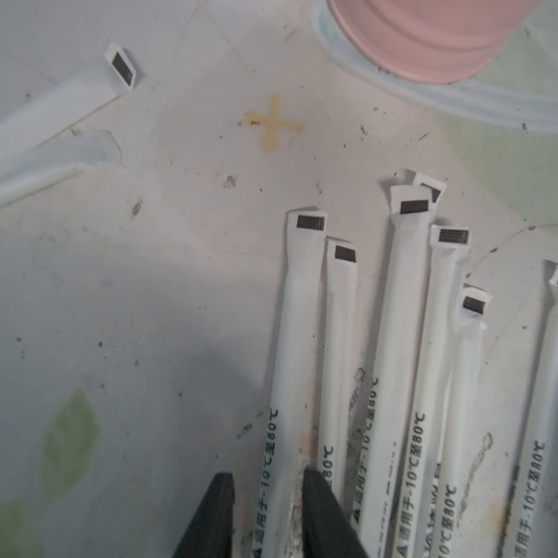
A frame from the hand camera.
Straight-line range from the fingertips to the pink cup at column 430, row 41: six inches.
